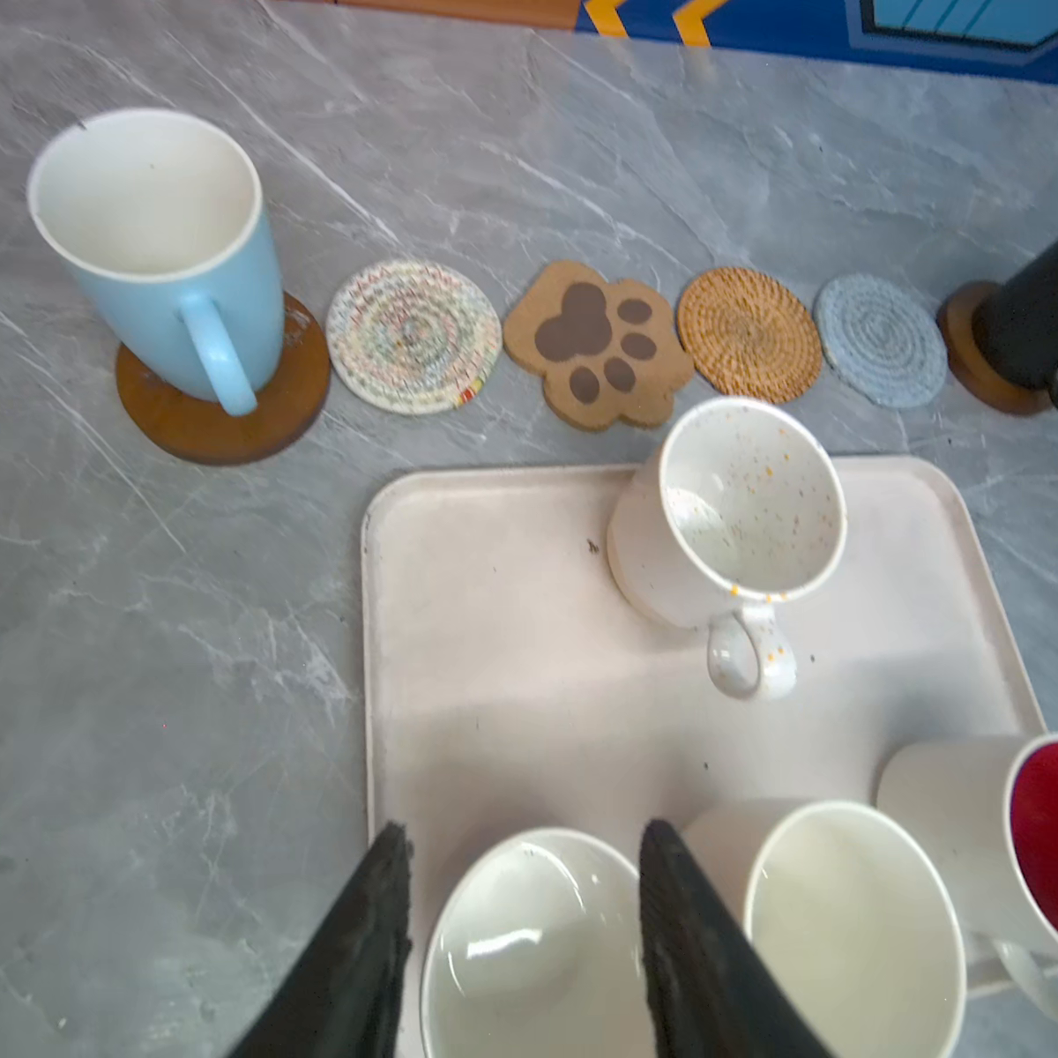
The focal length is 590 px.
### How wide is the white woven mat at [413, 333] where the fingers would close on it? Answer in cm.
10.3 centimetres

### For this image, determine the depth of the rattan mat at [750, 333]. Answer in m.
0.416 metres

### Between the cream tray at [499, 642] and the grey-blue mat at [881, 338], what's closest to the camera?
the cream tray

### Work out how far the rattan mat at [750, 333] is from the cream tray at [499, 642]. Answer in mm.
271 millimetres

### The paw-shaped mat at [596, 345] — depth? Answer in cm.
38.6 centimetres

